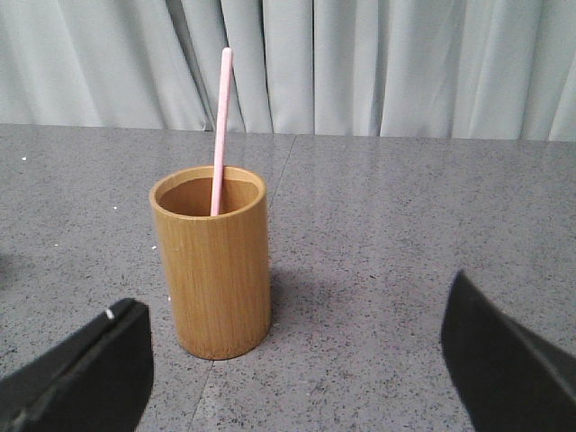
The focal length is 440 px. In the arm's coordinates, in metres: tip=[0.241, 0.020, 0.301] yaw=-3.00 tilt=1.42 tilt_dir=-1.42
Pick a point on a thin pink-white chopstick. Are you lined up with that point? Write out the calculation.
Thin pink-white chopstick: at (227, 53)
Spot straight below the gripper: below the image
Offset right in the image ≈ -0.046 m
Offset up in the image ≈ 0.262 m
Image right, in the arm's axes = (cos(yaw), sin(yaw)) = (cos(-3.00), sin(-3.00)) = (-0.990, -0.141)
Image up, in the arm's axes = (-sin(yaw), cos(yaw)) = (0.141, -0.990)
Move = offset right × image right + offset up × image up = -0.046 × (-0.990, -0.141) + 0.262 × (0.141, -0.990) = (0.082, -0.253) m
Goal = tip + move = (0.241, 0.020) + (0.082, -0.253) = (0.323, -0.233) m
Length of the move = √(0.082² + (-0.253)²) = 0.266 m
Lined up (within 0.02 m)? 0.266 ≥ 0.02, so no
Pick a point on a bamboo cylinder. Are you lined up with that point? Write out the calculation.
Bamboo cylinder: at (214, 256)
Spot straight below the gripper: below the image
Offset right in the image ≈ -0.057 m
Offset up in the image ≈ 0.154 m
Image right, in the arm's axes = (cos(yaw), sin(yaw)) = (cos(-3.00), sin(-3.00)) = (-0.990, -0.141)
Image up, in the arm's axes = (-sin(yaw), cos(yaw)) = (0.141, -0.990)
Move = offset right × image right + offset up × image up = -0.057 × (-0.990, -0.141) + 0.154 × (0.141, -0.990) = (0.078, -0.144) m
Goal = tip + move = (0.241, 0.020) + (0.078, -0.144) = (0.319, -0.124) m
Length of the move = √(0.078² + (-0.144)²) = 0.164 m
Lined up (within 0.02 m)? 0.164 ≥ 0.02, so no
